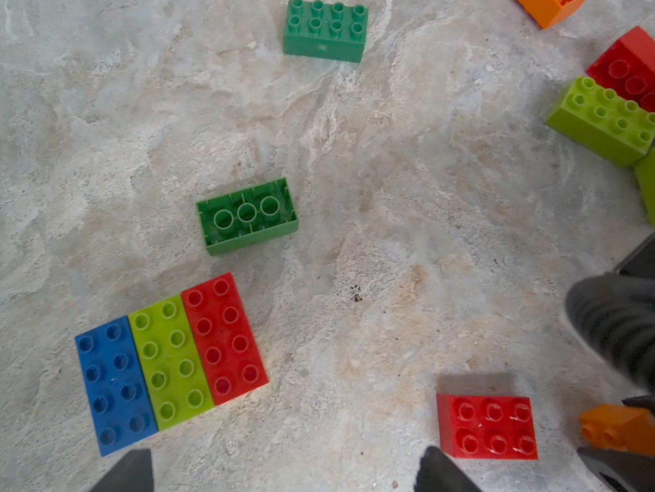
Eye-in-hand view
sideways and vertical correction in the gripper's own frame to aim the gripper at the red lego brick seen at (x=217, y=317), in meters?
The in-plane displacement from the gripper axis to the red lego brick seen at (x=217, y=317) amounts to 0.038 m left and 0.036 m down.
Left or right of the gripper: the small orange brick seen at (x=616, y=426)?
Horizontally, the small orange brick seen at (x=616, y=426) is offset from the gripper to the right.
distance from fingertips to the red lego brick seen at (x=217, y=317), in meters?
The red lego brick seen at (x=217, y=317) lies roughly 0.118 m from the fingertips.
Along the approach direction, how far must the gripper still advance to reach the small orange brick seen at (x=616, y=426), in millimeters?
In the pointing direction, the distance still to close between the jaws and the small orange brick seen at (x=616, y=426) is 75 mm.
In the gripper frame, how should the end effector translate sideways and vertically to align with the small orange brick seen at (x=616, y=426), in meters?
To line the gripper up with the small orange brick seen at (x=616, y=426) in its own frame, it should move 0.181 m right and 0.081 m down.
